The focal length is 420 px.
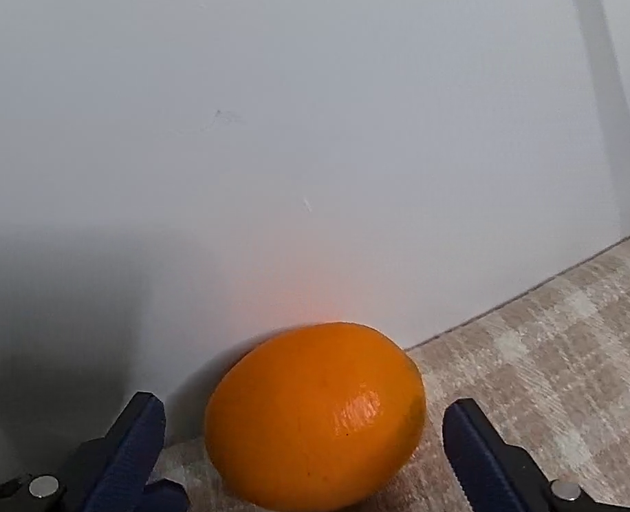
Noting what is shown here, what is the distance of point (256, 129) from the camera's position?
9.0 cm

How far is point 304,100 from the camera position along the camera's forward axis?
8.8cm

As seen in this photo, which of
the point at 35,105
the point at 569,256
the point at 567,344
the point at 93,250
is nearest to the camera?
the point at 35,105

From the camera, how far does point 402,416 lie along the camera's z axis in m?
0.10

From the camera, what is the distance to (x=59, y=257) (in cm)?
9.5

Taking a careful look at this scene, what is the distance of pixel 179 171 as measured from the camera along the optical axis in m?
0.09

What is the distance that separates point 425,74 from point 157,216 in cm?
7.2

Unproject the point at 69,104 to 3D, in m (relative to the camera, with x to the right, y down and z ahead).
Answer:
(-0.050, -0.033, 0.074)

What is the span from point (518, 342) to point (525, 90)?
0.08 m

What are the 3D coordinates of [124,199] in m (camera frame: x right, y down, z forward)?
(-0.044, -0.014, 0.091)

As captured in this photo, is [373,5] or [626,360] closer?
[373,5]

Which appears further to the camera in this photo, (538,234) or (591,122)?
(538,234)

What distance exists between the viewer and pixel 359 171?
10.3 cm

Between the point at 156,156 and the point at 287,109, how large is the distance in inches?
1.20

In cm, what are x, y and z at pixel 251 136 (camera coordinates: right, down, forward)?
(-1.4, -2.7, 9.0)

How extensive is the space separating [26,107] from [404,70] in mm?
83

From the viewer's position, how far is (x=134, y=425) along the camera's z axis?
90 millimetres

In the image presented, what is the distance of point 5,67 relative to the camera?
63 mm

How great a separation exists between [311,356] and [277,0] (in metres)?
0.09

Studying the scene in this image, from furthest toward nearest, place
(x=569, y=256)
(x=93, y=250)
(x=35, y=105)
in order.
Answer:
(x=569, y=256), (x=93, y=250), (x=35, y=105)

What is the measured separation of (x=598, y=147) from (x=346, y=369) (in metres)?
0.11

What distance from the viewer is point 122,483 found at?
0.254ft

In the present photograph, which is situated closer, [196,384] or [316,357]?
[316,357]
